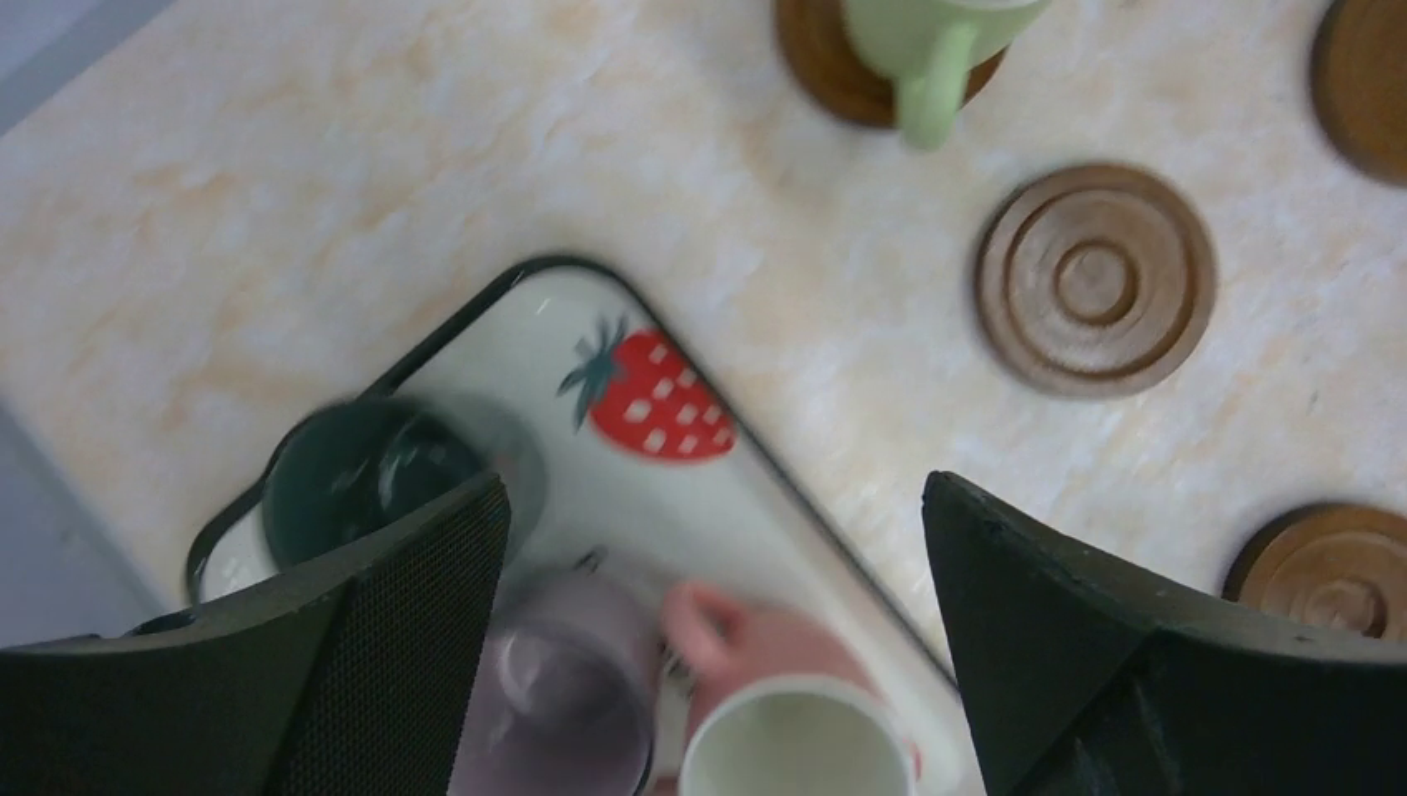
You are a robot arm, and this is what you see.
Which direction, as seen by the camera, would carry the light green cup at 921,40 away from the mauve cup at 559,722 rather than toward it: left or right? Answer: right
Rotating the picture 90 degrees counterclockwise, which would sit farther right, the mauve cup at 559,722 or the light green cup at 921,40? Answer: the mauve cup
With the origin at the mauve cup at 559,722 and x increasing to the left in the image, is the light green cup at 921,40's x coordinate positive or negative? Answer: negative
